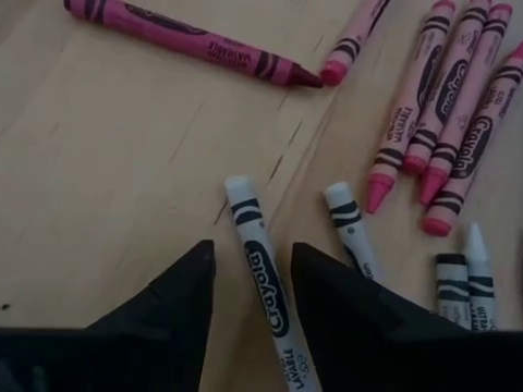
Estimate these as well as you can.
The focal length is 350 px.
> Is the strip of image to the left of the magenta crayon @ x=449, y=201 narrower than the strip to its right?
No.
> If image x increased to the left instead, would the x of the stray pink crayon @ x=362, y=25 minus the x of the magenta crayon @ x=449, y=201 be positive or negative?
Positive.
